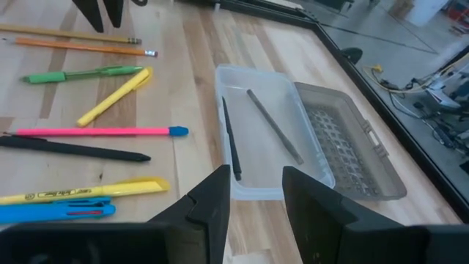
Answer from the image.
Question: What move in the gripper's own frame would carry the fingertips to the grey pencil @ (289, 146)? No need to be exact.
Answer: 7 cm to the right; 8 cm down; 22 cm forward

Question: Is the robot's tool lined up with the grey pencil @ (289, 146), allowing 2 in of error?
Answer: nope

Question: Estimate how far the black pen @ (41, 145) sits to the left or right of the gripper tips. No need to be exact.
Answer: 20 cm to the left

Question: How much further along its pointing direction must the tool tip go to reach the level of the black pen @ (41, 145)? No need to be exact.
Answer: approximately 12 cm

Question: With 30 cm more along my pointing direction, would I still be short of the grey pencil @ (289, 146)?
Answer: nope

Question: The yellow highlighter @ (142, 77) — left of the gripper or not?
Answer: yep

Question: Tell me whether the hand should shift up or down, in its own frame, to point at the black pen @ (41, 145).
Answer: down

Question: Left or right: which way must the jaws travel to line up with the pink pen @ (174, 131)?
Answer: left

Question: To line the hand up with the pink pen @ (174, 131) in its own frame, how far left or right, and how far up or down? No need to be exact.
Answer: 9 cm to the left; 5 cm down

